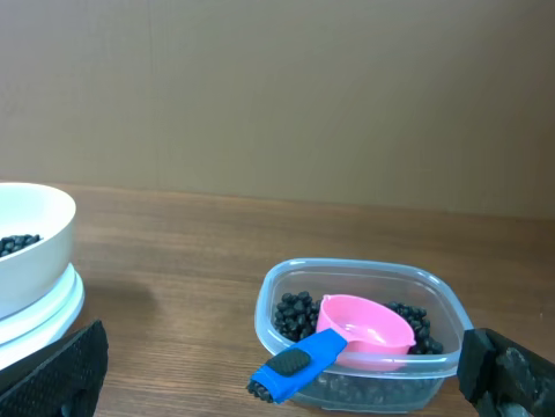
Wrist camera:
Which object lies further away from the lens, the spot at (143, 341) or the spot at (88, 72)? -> the spot at (88, 72)
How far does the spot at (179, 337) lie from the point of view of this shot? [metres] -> 0.349 m
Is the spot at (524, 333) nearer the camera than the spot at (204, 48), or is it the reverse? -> the spot at (524, 333)
